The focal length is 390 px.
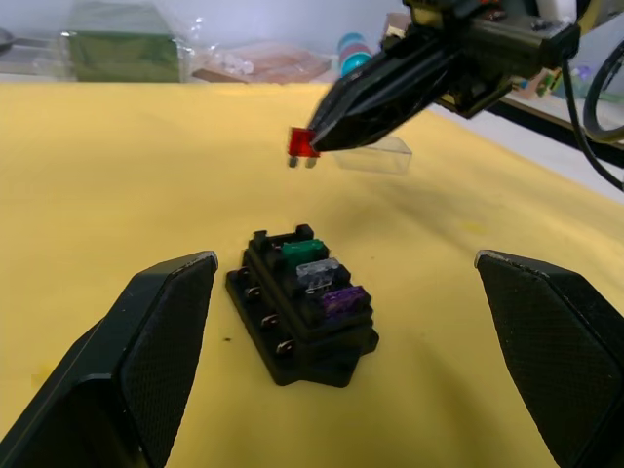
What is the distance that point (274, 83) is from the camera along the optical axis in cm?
50.6

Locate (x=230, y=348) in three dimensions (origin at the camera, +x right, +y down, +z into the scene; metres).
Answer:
(-0.035, 0.049, 0.162)

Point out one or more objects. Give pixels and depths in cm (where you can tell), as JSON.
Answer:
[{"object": "purple fuse", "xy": [341, 301], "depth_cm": 14.5}, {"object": "pale fuse", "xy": [317, 273], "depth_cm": 15.8}, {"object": "clear cover", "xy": [379, 156]}, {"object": "green fuse", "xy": [303, 251], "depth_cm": 16.8}, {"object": "black fuse box", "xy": [303, 307], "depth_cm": 14.7}]

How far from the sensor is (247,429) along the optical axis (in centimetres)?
13.5

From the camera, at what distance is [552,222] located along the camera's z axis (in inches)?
13.00

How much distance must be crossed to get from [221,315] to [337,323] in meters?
0.059

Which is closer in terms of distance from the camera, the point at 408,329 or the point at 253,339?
the point at 253,339

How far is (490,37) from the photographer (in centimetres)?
14.8

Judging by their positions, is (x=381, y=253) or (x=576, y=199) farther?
(x=576, y=199)

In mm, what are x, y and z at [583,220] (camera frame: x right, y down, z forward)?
(247, -11, 349)

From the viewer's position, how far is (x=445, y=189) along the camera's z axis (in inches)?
13.39

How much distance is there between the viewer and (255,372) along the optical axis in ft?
0.507

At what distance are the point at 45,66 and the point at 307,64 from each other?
375mm

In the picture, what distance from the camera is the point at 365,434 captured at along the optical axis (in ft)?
0.467

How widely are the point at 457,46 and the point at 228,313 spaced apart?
156mm

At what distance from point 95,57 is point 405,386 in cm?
40.7

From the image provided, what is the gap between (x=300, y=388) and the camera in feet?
0.503

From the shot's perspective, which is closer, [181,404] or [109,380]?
[109,380]
